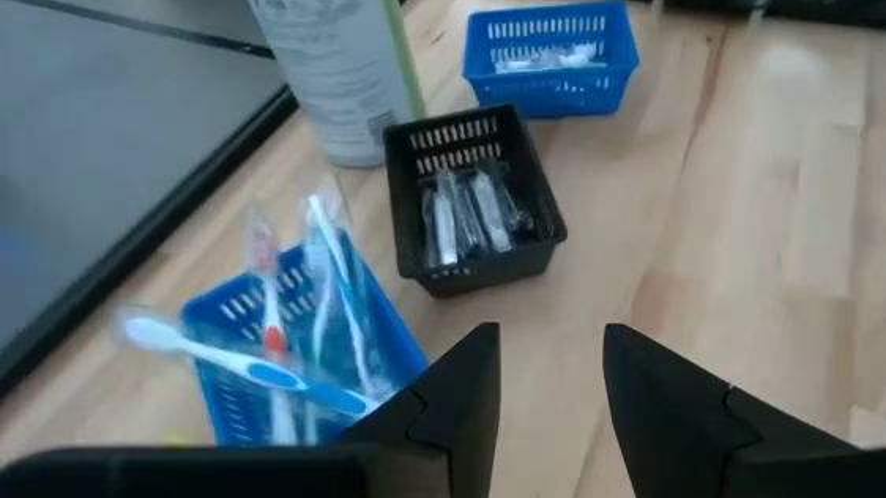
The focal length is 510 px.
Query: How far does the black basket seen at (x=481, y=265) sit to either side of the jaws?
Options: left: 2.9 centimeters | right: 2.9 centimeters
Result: left: 2.9 centimeters
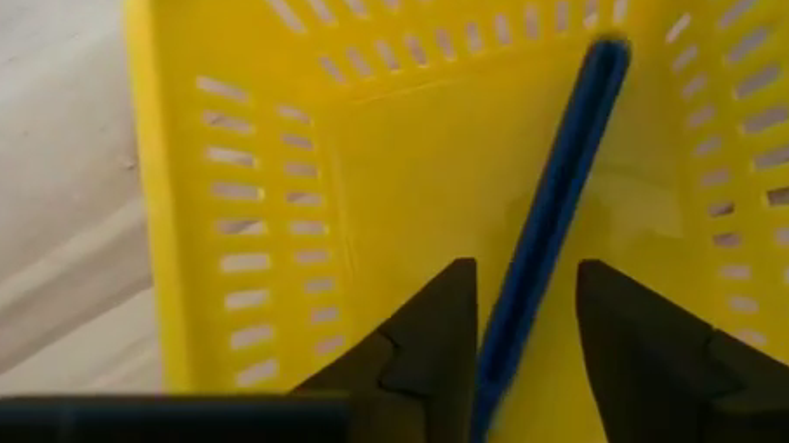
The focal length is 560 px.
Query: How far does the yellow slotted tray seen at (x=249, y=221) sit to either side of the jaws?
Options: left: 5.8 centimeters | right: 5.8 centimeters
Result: left: 5.8 centimeters
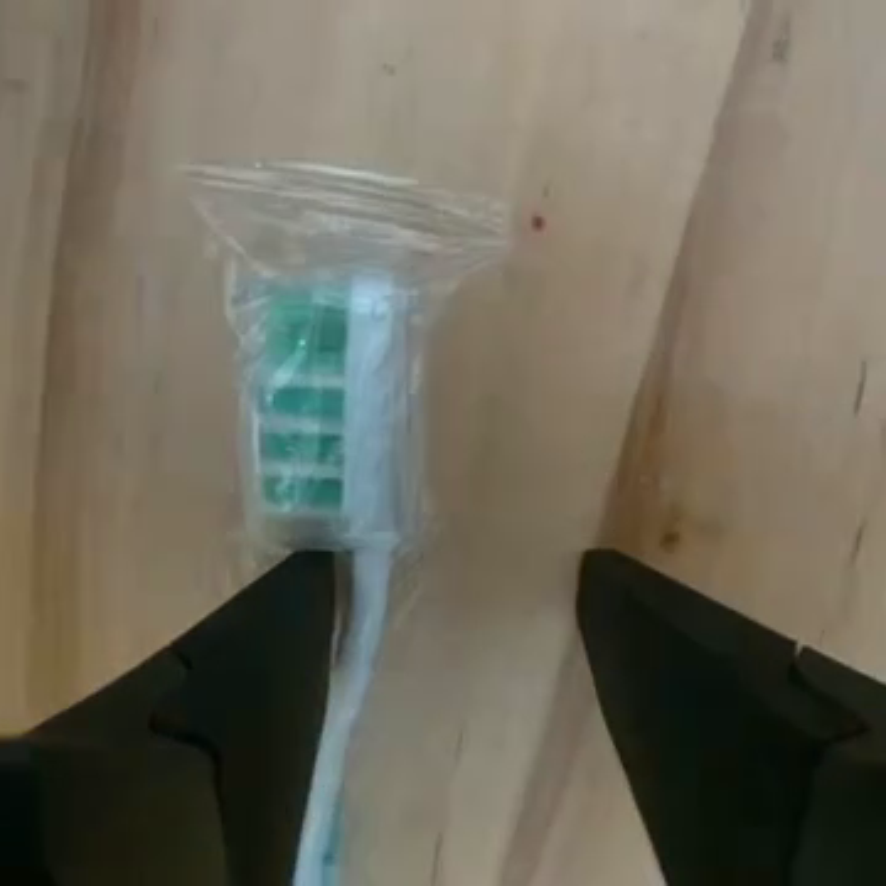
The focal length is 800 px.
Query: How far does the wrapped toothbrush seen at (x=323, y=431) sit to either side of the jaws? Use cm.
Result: left: 1.9 centimeters
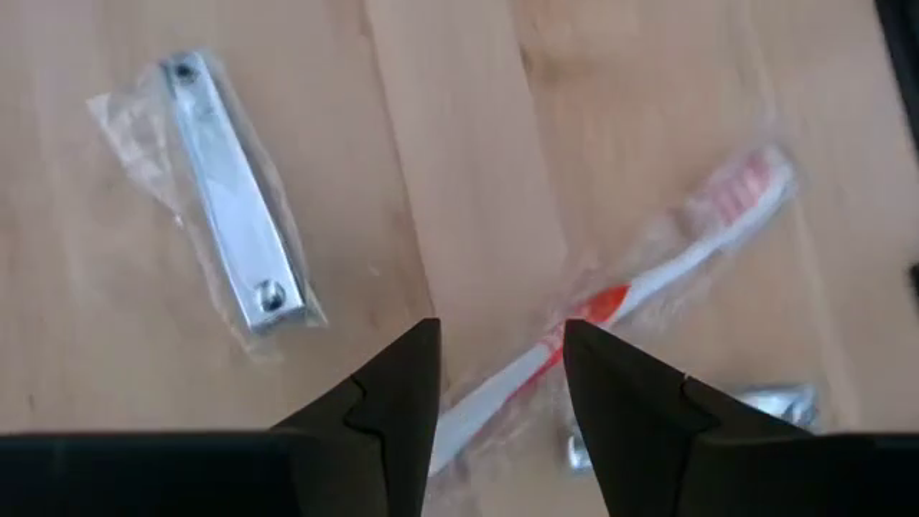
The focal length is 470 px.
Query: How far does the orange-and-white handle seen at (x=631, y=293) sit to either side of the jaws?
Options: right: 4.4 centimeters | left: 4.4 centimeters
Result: right: 4.4 centimeters
